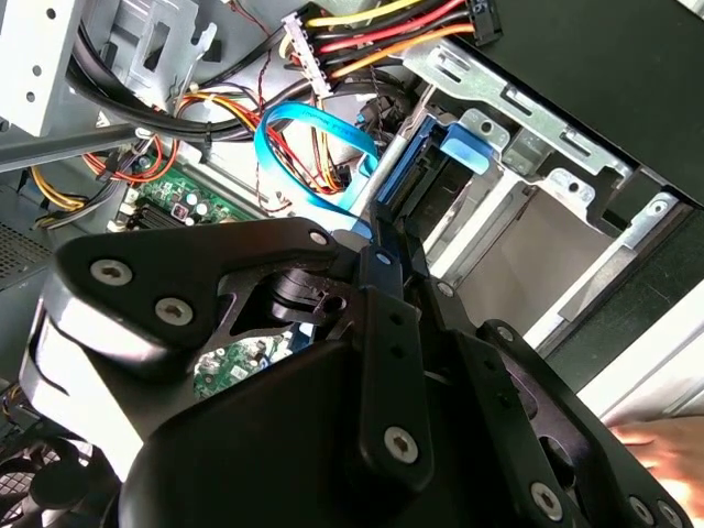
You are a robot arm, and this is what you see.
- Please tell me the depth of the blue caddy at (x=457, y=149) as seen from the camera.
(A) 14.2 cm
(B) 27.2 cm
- (A)
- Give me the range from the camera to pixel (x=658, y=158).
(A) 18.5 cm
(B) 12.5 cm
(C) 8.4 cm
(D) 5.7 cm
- (B)
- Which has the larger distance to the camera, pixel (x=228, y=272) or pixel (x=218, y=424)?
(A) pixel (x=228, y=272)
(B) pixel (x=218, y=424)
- (A)
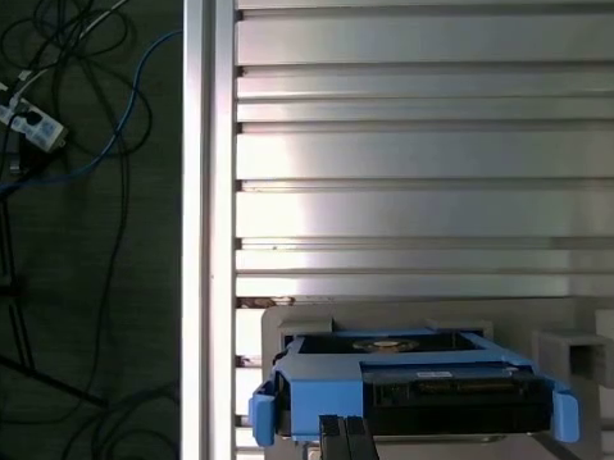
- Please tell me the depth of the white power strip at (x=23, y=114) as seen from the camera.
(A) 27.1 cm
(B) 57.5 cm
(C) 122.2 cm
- (C)
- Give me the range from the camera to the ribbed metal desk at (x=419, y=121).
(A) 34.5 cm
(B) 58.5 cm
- (A)
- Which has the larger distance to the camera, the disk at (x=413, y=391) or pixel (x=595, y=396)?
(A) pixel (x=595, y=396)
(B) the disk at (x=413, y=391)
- (A)
